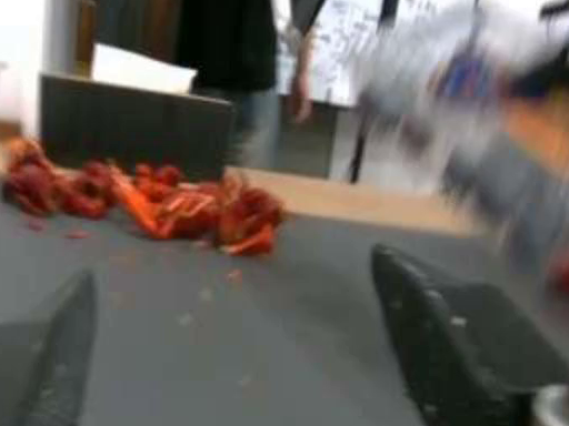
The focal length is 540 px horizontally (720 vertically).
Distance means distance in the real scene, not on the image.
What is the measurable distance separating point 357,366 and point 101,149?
41.2cm

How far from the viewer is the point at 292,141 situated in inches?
114.03

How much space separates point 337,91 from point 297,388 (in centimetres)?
255.6

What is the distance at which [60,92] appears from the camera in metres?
0.577

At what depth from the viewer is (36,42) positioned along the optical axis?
700 mm

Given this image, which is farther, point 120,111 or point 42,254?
point 120,111

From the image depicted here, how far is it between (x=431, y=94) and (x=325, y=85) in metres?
2.470

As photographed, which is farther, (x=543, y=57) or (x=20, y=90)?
(x=20, y=90)

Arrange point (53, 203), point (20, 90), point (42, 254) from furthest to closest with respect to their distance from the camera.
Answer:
point (20, 90)
point (53, 203)
point (42, 254)

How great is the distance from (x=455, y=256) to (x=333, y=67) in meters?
2.220

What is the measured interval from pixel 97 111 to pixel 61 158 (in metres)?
0.058

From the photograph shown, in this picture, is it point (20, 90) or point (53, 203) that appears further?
point (20, 90)

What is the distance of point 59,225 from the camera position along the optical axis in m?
0.401

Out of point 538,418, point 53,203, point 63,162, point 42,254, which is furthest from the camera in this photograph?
point 63,162

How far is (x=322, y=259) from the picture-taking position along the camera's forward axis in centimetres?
47.3

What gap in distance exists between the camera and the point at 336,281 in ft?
1.410

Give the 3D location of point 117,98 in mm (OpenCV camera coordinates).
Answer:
(-191, -99, 601)

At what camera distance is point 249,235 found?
0.456 m

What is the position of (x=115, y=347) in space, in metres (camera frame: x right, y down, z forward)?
(-0.084, 0.051, 0.258)

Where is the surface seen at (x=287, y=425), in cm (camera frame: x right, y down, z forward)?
(0.1, 6.9, 23.5)

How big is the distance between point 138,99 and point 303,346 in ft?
1.259

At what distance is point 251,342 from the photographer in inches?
11.78

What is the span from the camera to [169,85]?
0.675 metres
